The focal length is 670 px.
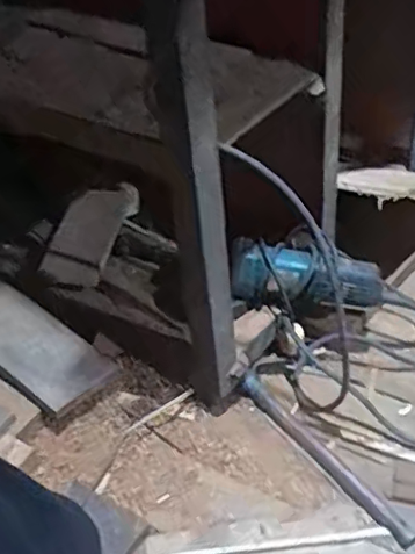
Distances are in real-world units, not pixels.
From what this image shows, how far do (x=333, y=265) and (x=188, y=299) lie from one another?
0.670 feet

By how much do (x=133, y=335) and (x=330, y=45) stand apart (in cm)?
45.4

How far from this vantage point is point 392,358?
3.098ft

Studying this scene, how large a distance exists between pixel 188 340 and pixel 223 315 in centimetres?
13.3

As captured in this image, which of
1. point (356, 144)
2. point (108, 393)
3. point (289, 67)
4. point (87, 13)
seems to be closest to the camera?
point (289, 67)

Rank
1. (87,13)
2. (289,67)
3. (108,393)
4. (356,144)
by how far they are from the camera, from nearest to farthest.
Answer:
1. (289,67)
2. (108,393)
3. (87,13)
4. (356,144)

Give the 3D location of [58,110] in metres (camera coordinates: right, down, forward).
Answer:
(-0.234, -0.261, 1.099)

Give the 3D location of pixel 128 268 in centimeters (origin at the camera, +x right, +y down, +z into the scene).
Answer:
(-12.1, -1.1, 104.0)

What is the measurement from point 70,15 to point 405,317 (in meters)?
0.643

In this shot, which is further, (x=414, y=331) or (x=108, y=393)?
(x=414, y=331)

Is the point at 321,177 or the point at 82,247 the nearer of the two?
the point at 321,177

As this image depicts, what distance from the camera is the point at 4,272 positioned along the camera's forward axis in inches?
40.52

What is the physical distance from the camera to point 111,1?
0.991 meters

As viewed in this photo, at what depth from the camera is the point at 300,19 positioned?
757 millimetres

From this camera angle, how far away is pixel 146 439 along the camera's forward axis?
83.7 centimetres

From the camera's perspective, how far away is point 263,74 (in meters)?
0.769

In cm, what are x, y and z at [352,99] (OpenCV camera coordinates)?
(27.5, -33.2, 127.1)

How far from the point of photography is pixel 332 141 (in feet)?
2.867

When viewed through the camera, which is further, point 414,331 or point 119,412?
point 414,331

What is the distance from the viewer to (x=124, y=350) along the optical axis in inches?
37.05

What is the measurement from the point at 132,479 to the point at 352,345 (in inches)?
14.67

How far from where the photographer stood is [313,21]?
30.18 inches

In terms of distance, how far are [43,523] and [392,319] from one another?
0.811m
